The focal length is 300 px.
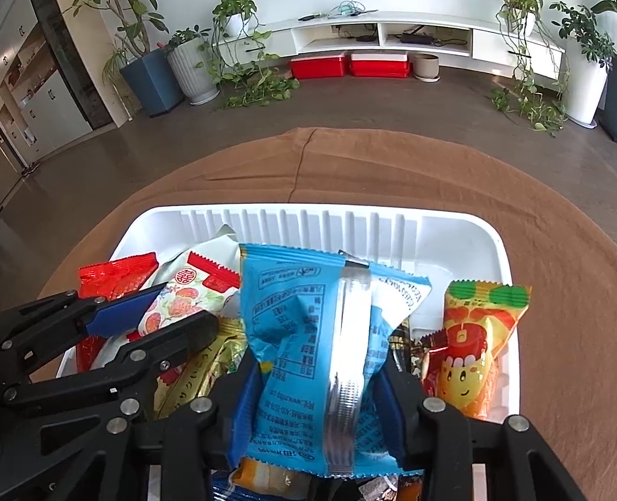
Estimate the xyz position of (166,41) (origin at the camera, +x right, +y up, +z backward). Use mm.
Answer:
(-1010, 1519, -1535)

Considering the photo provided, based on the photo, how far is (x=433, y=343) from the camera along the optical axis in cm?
11.7

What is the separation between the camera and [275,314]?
96mm

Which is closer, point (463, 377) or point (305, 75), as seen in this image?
point (463, 377)

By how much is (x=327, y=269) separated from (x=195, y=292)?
84mm

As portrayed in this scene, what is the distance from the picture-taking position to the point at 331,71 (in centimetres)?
156.0

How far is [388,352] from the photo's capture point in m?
0.10

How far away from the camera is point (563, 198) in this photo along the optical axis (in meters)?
0.19

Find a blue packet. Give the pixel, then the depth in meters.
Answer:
[314, 350], 0.084 meters

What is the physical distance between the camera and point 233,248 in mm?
169

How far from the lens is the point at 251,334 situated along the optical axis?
0.335 ft

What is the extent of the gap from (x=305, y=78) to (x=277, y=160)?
169.9 centimetres

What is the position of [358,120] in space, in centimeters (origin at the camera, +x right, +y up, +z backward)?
(22.4, 59.1, -123.5)

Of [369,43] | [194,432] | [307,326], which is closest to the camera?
[194,432]

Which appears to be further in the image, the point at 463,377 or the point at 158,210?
the point at 158,210

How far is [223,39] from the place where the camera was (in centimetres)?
145.3

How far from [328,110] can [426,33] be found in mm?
829

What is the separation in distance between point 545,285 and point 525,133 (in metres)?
1.32
